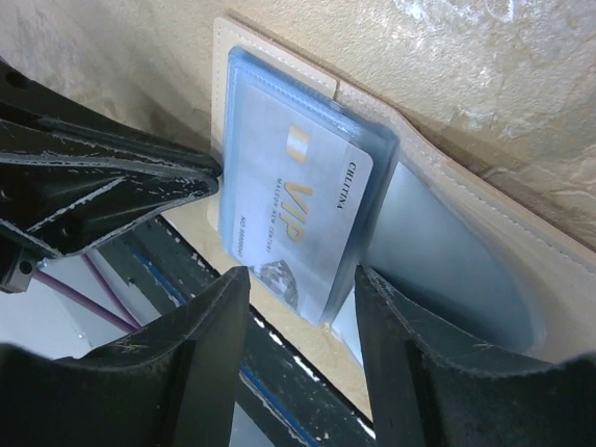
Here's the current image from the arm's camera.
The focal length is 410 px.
The distance between the camera and the surface at column 122, row 362 comes out to 64mm.
distance from the surface at column 122, row 362 to the surface at column 421, row 135 is roughly 93mm
In this image, the depth of the surface at column 222, row 41 is roughly 151mm.
The surface at column 458, row 46 lies at roughly 98mm from the camera.
